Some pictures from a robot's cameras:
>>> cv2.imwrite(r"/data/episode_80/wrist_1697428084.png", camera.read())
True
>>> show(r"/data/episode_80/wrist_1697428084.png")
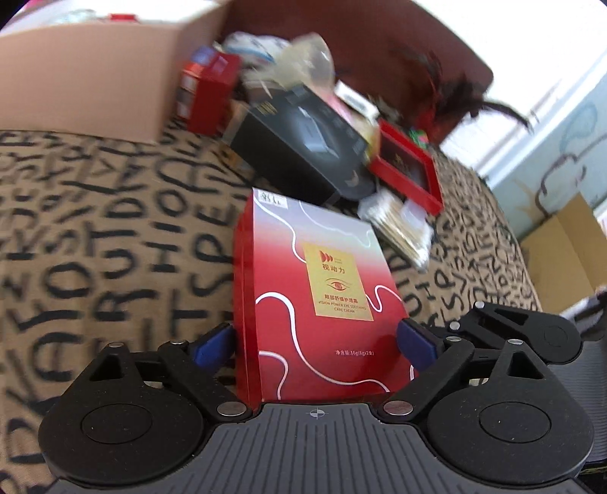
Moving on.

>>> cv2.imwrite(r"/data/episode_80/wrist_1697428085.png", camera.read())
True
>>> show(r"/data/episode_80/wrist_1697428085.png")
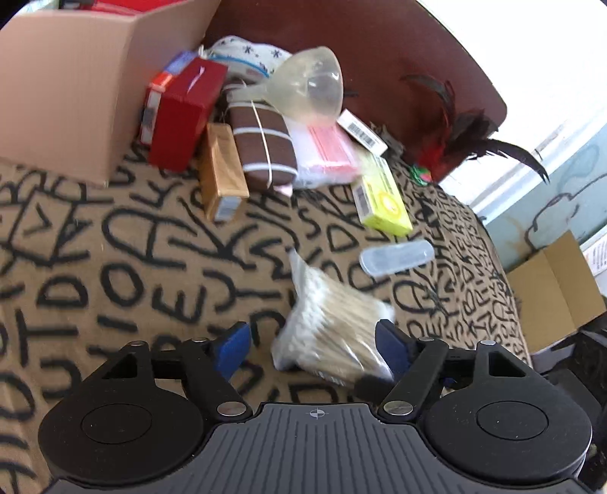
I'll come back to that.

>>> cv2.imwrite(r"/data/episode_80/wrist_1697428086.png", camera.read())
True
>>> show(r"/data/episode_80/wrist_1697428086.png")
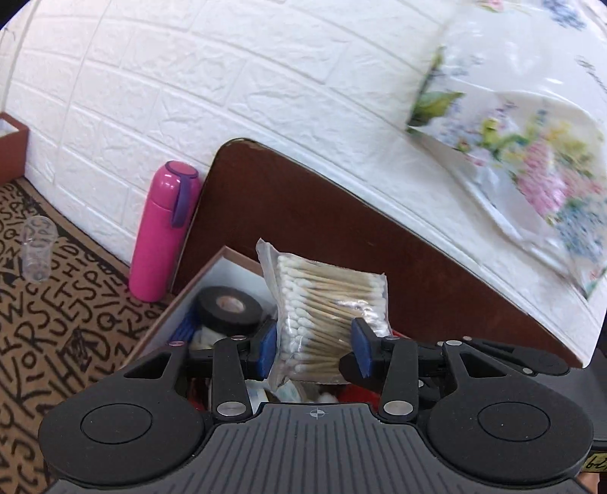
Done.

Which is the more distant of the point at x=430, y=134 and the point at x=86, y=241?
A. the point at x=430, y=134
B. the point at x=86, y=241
B.

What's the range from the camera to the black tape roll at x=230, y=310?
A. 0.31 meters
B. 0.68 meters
A.

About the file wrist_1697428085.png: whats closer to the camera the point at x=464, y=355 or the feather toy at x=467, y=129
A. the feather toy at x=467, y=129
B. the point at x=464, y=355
B.

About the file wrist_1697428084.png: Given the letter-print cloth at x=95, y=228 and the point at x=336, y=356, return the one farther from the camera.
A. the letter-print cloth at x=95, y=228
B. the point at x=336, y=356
A.

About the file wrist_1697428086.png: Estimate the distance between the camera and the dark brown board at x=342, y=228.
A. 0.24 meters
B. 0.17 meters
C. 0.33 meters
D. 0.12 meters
C.

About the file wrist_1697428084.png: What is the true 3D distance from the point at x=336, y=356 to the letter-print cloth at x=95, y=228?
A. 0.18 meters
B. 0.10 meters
A.

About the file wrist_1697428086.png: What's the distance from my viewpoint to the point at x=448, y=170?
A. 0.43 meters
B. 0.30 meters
B.

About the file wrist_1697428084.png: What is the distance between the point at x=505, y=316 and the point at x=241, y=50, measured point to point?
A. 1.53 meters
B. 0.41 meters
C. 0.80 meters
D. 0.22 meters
B.

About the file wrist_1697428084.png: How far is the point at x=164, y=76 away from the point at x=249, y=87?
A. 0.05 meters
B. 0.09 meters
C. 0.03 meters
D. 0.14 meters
D.

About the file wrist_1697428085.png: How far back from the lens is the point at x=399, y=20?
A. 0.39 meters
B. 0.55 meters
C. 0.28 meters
C.

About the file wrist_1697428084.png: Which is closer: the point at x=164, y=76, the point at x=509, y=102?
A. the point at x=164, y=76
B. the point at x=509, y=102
A.

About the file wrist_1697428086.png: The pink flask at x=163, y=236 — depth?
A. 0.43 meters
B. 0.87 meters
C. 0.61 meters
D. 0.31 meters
D.

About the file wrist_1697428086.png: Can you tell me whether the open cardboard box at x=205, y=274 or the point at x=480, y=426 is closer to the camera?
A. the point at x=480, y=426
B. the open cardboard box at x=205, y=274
A.

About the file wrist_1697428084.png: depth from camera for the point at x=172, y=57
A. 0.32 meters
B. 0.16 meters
B.

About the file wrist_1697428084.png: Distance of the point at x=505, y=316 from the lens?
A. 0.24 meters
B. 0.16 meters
B.

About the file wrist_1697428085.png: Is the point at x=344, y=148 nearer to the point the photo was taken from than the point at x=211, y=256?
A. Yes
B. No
B.

